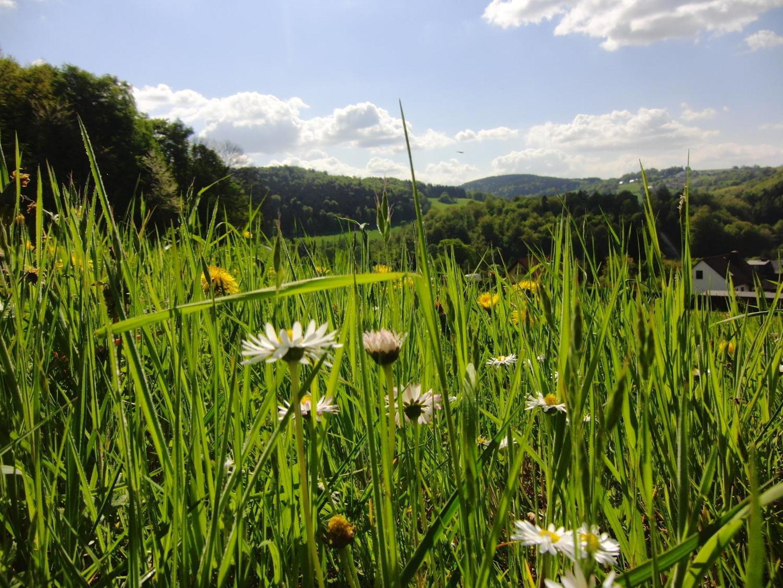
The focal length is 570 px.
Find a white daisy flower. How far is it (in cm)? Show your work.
Pixel: (289, 344)
Edge pixels: (242, 349), (333, 338)
Size in the image = √((333 - 242)² + (349 - 338)²) = 92 px
True size ≈ 2.2 cm
Depth = focal length × true size / size in the image = 570 × 2.2 / 92 = 13.6 cm
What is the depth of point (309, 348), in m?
0.14
